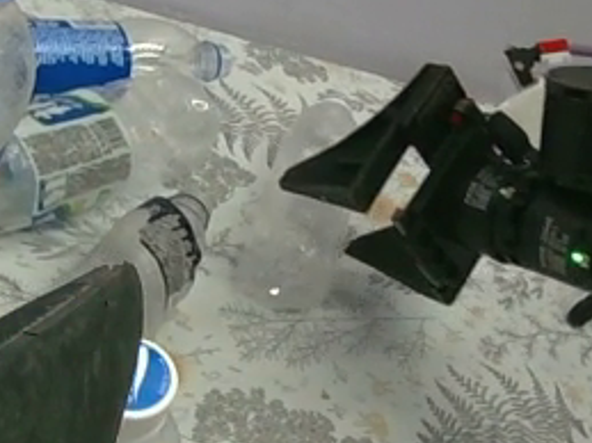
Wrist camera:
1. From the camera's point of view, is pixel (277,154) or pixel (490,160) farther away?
Pixel (277,154).
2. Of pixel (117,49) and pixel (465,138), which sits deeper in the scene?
Pixel (117,49).
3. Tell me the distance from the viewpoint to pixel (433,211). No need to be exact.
53 cm.
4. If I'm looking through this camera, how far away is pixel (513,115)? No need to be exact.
55 cm.
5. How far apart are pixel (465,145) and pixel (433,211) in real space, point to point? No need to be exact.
4 cm.
